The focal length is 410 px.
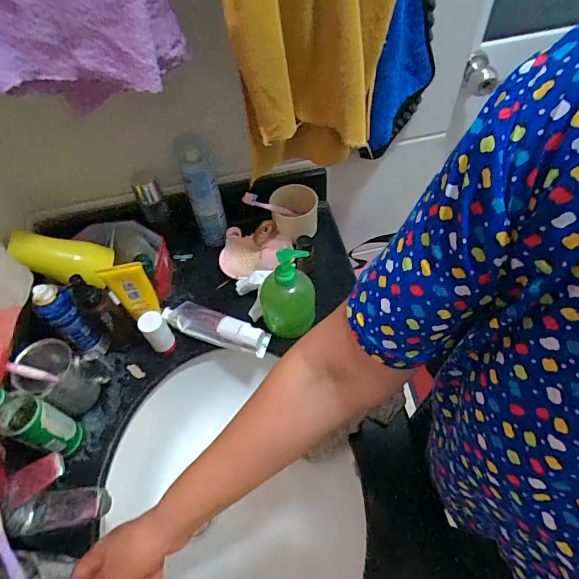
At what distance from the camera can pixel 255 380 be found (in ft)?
2.383

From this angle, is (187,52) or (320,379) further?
(187,52)

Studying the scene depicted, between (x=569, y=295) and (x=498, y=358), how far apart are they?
0.070 m

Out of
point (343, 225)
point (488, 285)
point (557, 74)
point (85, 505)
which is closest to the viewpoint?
point (557, 74)

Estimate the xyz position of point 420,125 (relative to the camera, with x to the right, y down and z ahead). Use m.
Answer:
(0.239, -0.300, 0.753)

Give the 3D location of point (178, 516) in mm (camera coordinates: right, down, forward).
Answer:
(-103, 211, 384)

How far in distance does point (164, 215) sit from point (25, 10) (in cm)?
35.5

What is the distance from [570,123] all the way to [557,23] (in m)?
0.875

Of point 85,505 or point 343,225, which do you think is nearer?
point 85,505

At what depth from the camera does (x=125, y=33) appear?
0.377 metres

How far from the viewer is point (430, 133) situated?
30.85 inches

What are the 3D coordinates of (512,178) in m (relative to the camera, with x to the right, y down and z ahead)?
(0.117, -0.058, 0.216)

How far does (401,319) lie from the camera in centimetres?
28.8

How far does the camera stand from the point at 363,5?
42.5cm

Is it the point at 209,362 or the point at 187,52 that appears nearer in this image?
the point at 187,52

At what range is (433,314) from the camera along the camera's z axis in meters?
0.277

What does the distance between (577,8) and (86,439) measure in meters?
1.171

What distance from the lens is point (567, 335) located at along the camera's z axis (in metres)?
0.227

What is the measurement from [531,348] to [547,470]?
0.076m

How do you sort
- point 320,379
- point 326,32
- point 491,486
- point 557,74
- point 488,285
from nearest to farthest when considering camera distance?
point 557,74
point 488,285
point 491,486
point 320,379
point 326,32

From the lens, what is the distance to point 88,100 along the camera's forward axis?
0.445 metres

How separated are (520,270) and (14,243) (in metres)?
0.628

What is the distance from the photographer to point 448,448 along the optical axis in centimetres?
35.8
